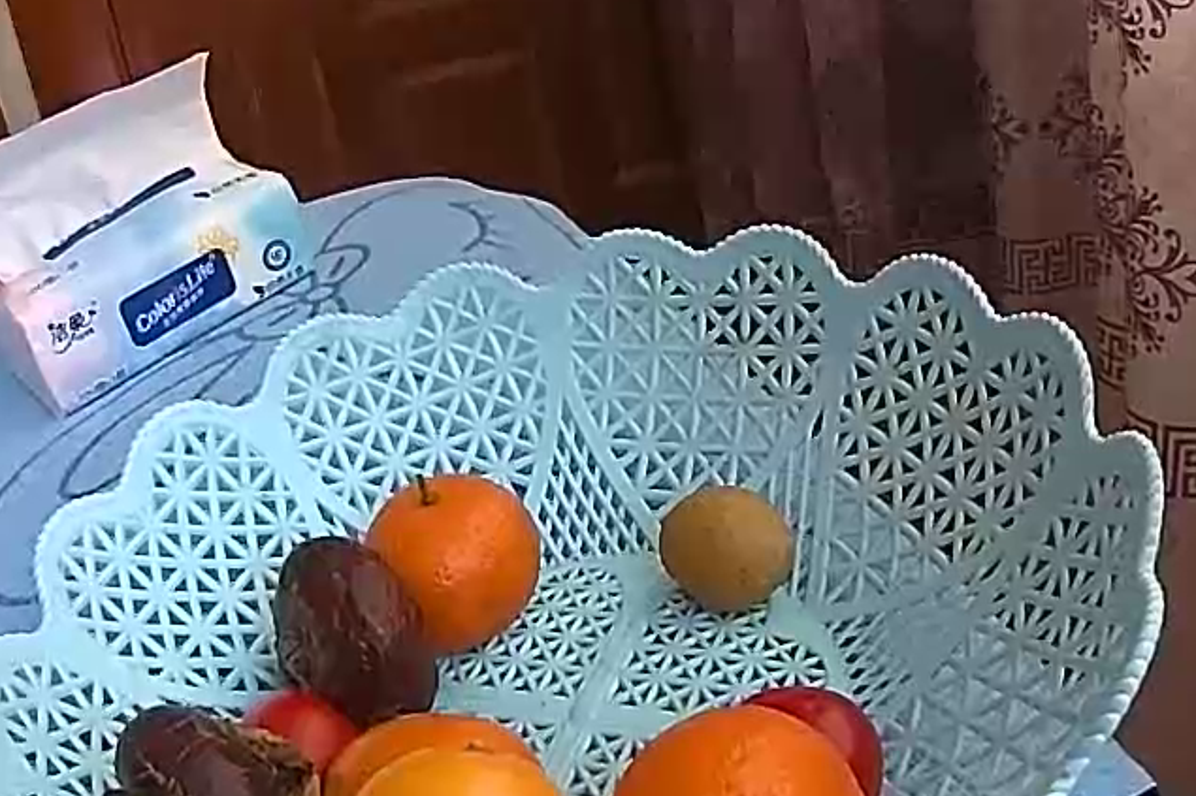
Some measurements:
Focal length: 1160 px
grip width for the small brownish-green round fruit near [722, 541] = 2.7 centimetres
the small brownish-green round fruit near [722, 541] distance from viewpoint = 23.7 centimetres
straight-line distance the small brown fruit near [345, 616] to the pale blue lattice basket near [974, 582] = 12.1 centimetres
